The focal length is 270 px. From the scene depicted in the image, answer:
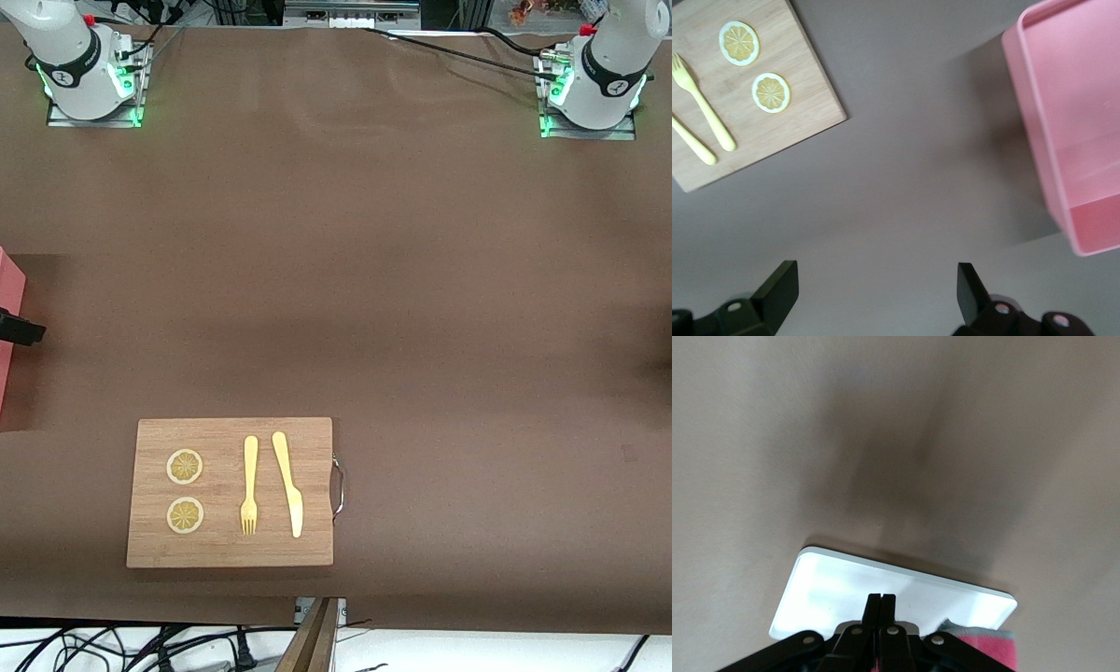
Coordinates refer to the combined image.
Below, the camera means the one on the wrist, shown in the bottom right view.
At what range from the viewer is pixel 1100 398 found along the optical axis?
8.25 inches

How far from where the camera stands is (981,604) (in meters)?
0.293

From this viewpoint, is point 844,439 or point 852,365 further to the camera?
point 844,439

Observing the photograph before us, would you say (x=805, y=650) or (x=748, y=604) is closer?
(x=805, y=650)

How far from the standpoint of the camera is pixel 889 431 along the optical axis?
18.9 cm

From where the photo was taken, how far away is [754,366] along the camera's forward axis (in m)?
0.156

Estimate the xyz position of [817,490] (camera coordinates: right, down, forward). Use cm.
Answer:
(-6.0, -1.2, 20.0)

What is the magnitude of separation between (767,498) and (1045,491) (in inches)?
9.15

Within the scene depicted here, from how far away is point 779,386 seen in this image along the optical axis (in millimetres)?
163

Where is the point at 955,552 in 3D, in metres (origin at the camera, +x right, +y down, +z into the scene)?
(0.054, 0.042, 0.256)

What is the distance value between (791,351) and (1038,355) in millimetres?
161

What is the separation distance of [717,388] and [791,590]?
0.532ft

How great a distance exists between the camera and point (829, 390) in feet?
0.557

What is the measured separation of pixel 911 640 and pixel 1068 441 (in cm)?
20.5

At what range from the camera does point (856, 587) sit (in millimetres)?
248

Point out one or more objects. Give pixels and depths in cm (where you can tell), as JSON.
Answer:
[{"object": "cloth", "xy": [982, 651]}, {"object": "tray", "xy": [840, 582], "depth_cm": 24.1}]

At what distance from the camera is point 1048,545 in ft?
0.912

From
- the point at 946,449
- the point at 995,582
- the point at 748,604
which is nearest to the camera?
the point at 946,449
